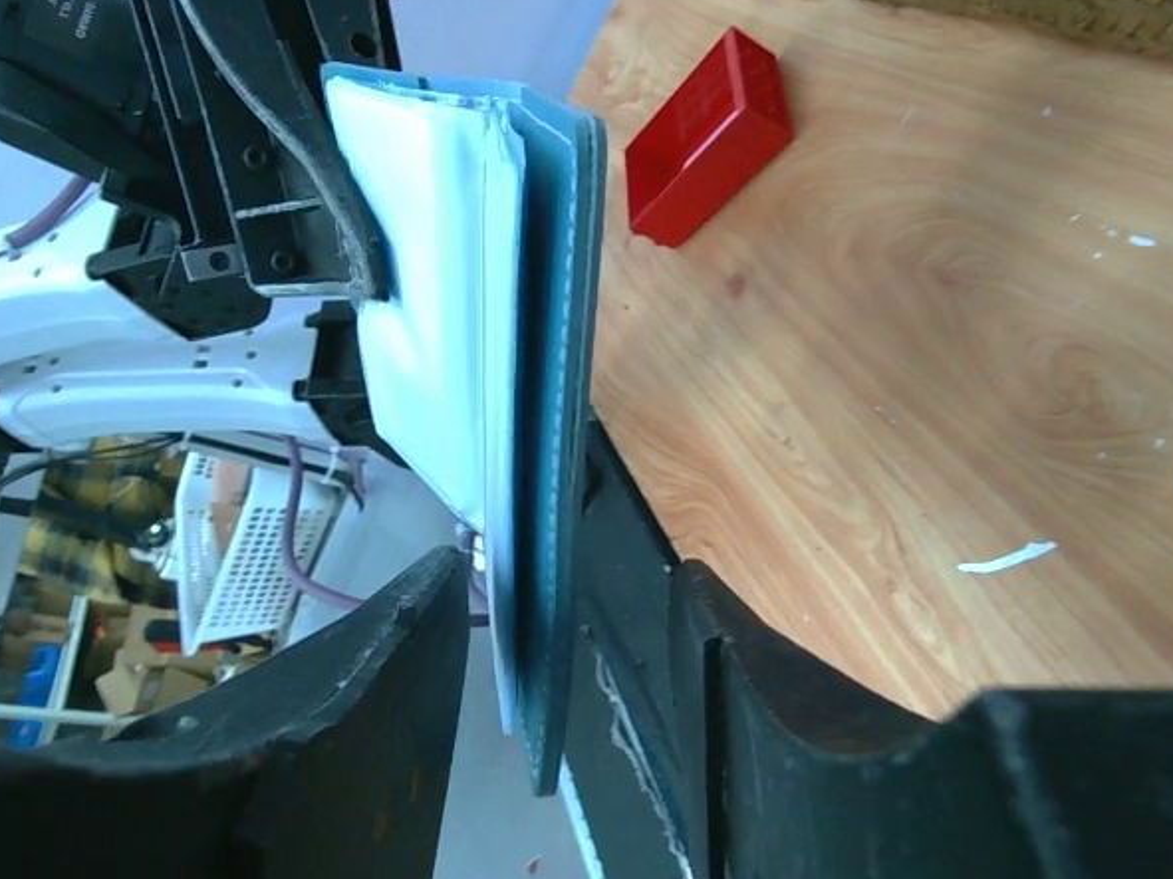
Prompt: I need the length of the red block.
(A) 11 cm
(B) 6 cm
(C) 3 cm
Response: A

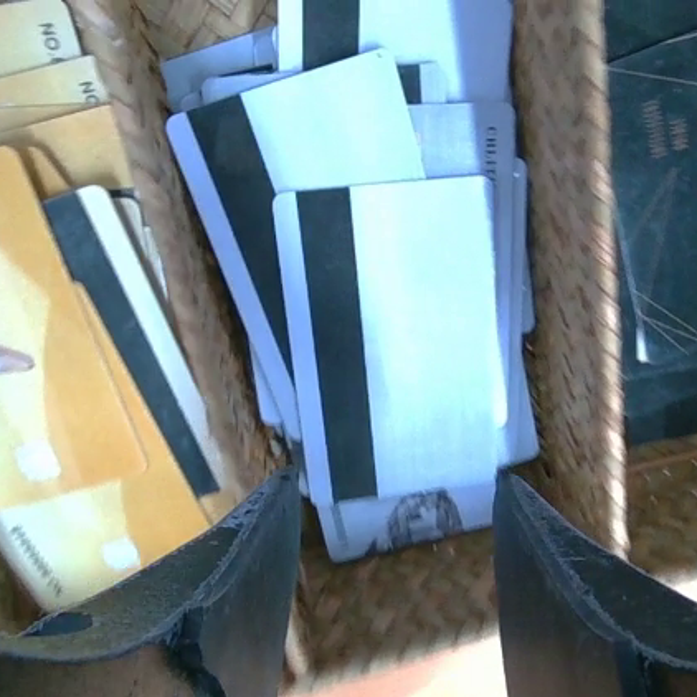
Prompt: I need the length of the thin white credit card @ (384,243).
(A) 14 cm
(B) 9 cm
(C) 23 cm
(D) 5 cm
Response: B

